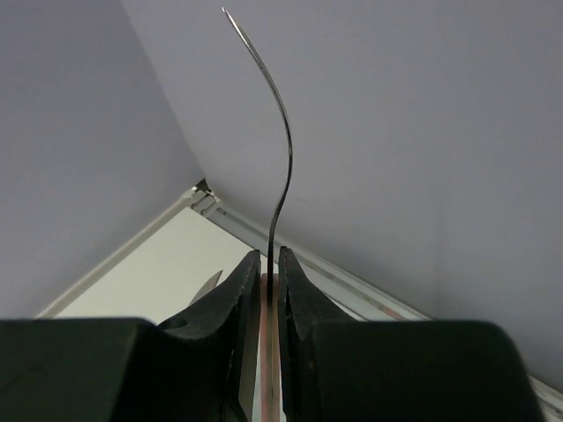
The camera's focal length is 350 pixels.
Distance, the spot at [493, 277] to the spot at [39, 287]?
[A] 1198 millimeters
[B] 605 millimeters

[B]

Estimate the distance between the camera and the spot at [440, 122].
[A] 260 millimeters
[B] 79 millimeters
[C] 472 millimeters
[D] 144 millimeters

[A]

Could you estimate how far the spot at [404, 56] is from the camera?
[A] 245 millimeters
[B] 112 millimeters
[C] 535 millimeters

[A]

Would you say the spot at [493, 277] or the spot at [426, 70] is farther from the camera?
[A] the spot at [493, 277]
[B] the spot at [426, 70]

[A]

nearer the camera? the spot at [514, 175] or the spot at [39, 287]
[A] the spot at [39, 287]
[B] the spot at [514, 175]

[B]

